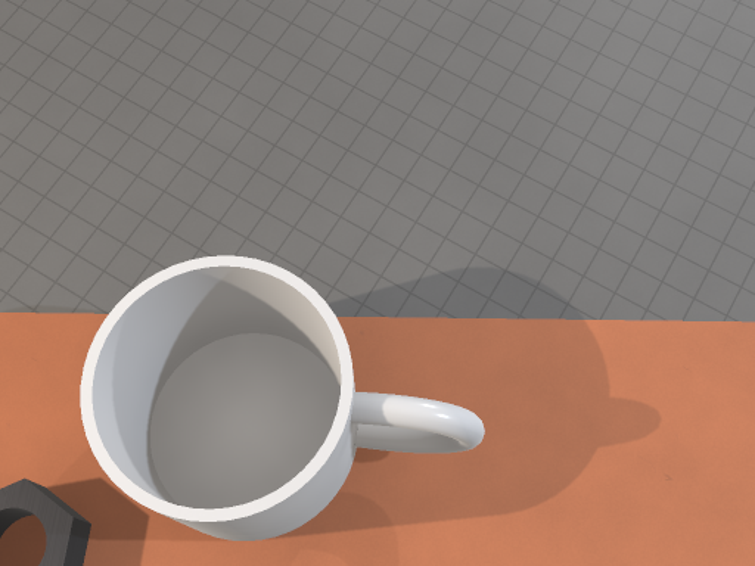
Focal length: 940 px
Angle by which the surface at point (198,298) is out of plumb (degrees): 1
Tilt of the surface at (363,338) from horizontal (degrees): 0
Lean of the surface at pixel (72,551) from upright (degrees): 1
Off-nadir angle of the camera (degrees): 21
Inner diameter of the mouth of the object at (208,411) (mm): 74
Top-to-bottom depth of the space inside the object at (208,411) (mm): 66
